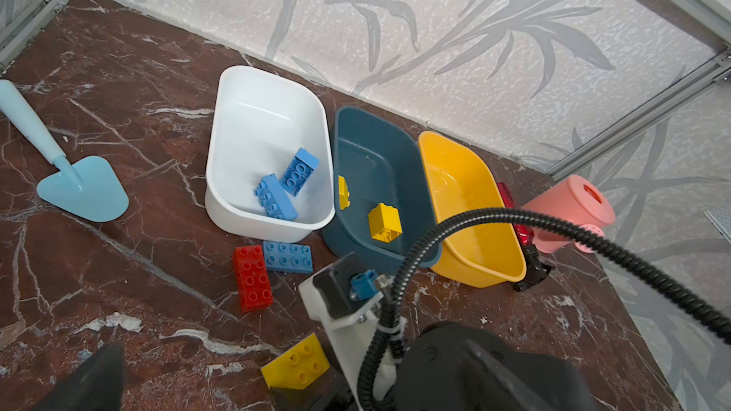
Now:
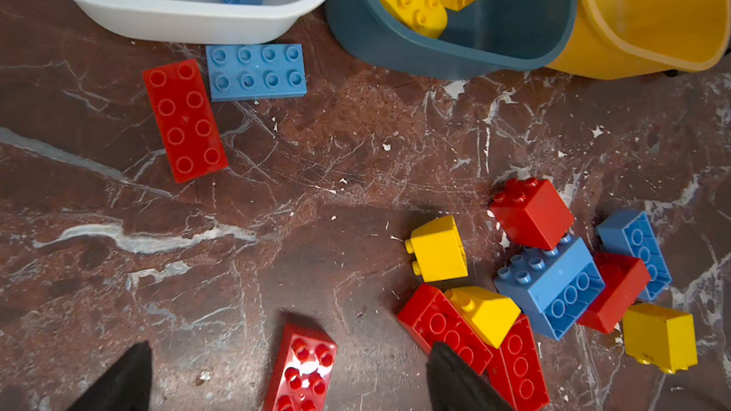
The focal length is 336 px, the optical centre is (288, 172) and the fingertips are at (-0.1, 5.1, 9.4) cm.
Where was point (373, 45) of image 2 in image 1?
[348, 249]
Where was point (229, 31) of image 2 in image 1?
[279, 233]
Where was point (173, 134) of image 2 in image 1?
[248, 279]
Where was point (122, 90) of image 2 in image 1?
[219, 257]
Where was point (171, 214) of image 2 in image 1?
[235, 330]
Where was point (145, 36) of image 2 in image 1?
[236, 231]
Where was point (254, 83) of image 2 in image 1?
[286, 262]
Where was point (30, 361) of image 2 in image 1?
out of view
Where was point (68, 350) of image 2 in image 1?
out of view
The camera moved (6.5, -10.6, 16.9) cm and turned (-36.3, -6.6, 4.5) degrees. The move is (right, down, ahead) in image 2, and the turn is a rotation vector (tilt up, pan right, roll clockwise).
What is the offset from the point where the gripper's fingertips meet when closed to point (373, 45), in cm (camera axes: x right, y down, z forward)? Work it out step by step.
Match in image 1: (348, 249)
Lens distortion: small, but non-square pixels can throw off triangulation
Depth: about 20.8 cm
Right of the camera: about 5.3 cm
Down from the camera: about -7.3 cm
Offset = (right, down, depth) - fingertips = (5.3, -7.3, 20.8) - (-0.1, 5.1, 9.4) = (5.4, -12.4, 11.4) cm
If I closed now, would that point be between the fingertips? no
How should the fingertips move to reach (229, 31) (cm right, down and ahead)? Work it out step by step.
Match in image 1: (279, 233)
Lens distortion: small
Corrected for the turn = (279, 233) rotated by (36.3, 6.6, -4.5) degrees = (316, 7)
Parallax in x = 316 - 229 = 87 px
Pixels from centre = 316 - 288 = 28 px
Depth = (focal length * move right - pixels from centre * move ahead) / parallax = (336 * 6.5 - 28 * 16.9) / 87 = (2184 - 473.2) / 87 = 1710.8 / 87 = 19.7 cm
Right of the camera: about -3.4 cm
Down from the camera: about -7.7 cm
Offset = (right, down, depth) - fingertips = (-3.4, -7.7, 19.7) - (-0.1, 5.1, 9.4) = (-3.3, -12.8, 10.3) cm
If I closed now, would that point be between the fingertips? no
